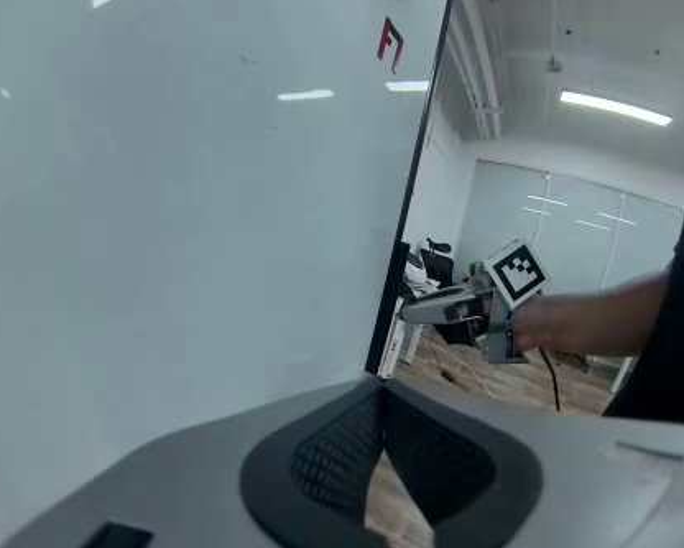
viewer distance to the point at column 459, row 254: 345.0cm
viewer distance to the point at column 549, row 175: 252.4cm
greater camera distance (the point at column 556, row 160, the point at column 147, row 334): the point at column 556, row 160
